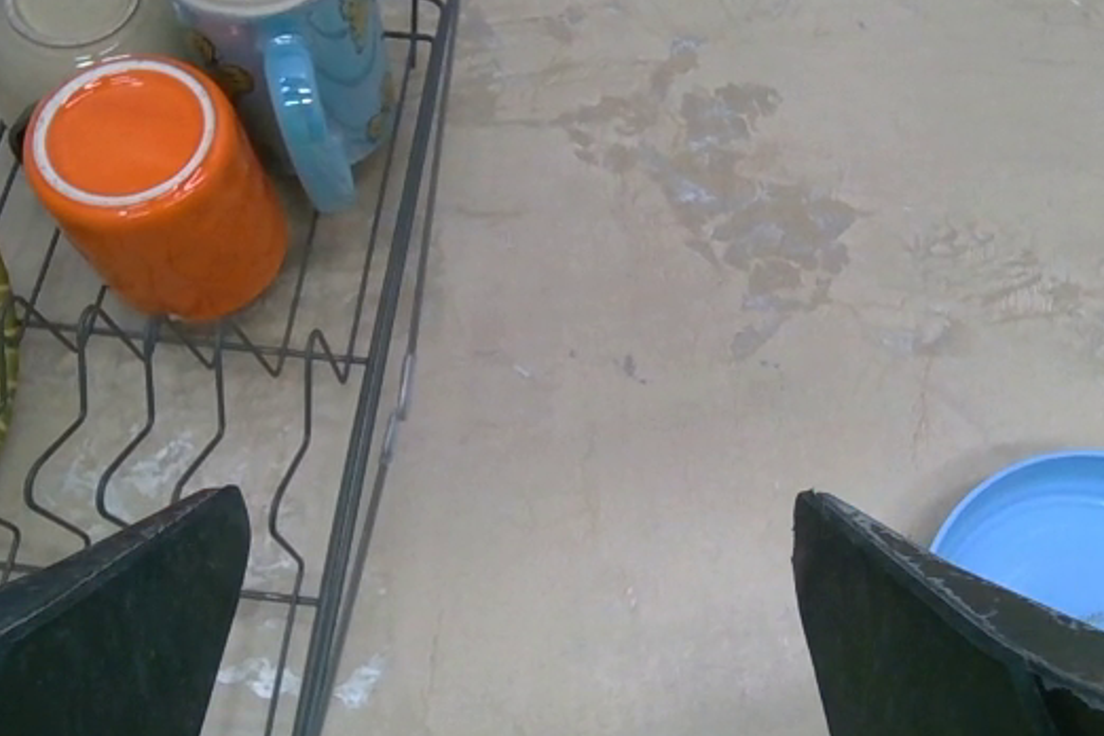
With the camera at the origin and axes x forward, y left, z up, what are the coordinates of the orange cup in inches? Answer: (13.9, 6.3, 2.7)
